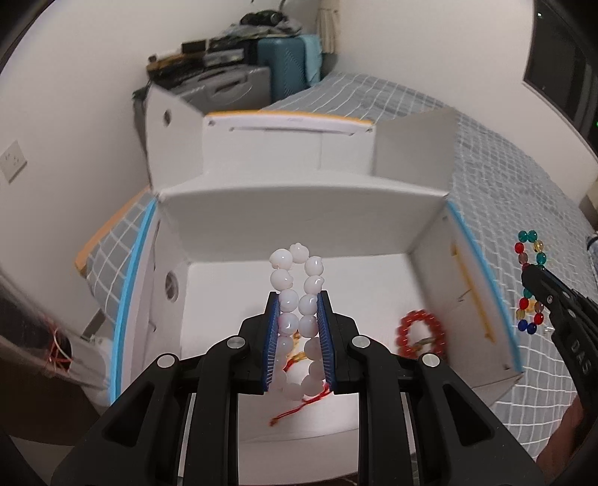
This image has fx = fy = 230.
Estimate depth: the surface at [411, 180]. About 32.1 cm from the camera.
i need the depth for the surface at [248, 273] 29.1 cm from the camera.
From this vantage point, how far off is the surface at [396, 345]? About 24.5 cm.
